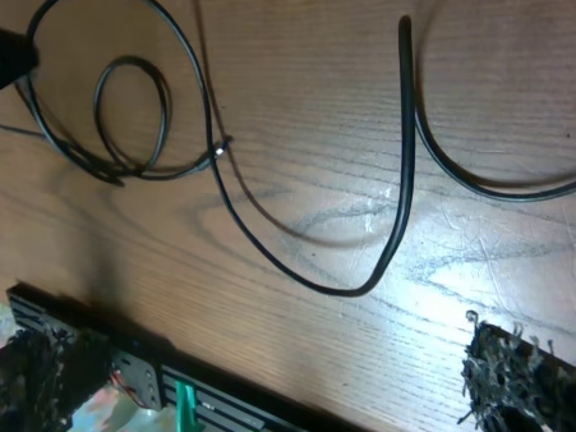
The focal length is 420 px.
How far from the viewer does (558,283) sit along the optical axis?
24.4cm

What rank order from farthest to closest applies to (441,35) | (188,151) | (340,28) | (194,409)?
(194,409) → (188,151) → (340,28) → (441,35)

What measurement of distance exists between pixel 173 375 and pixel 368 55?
356 millimetres

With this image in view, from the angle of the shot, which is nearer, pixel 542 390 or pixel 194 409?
pixel 542 390

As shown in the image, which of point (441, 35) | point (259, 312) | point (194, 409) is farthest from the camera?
point (194, 409)

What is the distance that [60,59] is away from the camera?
1.208ft

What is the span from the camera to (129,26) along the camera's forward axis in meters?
0.319

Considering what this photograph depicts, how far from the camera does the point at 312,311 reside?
332 millimetres

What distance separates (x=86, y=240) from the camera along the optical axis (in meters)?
0.449

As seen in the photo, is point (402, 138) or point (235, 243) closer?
point (402, 138)

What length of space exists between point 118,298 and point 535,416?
0.452 m

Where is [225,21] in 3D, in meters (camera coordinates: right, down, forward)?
(-0.043, -0.133, 0.280)

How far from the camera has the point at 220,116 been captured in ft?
1.013

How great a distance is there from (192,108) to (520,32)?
8.49 inches

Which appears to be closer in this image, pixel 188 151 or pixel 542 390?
pixel 542 390

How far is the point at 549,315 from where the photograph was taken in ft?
0.826

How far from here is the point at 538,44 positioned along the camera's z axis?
0.210 metres

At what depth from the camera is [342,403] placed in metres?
0.351

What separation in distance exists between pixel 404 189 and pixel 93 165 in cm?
29.9

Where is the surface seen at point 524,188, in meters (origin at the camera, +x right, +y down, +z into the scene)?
(0.127, -0.015, 0.235)

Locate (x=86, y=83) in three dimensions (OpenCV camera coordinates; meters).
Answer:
(-0.185, -0.121, 0.363)

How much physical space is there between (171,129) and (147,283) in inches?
6.87

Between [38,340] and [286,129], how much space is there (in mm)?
229
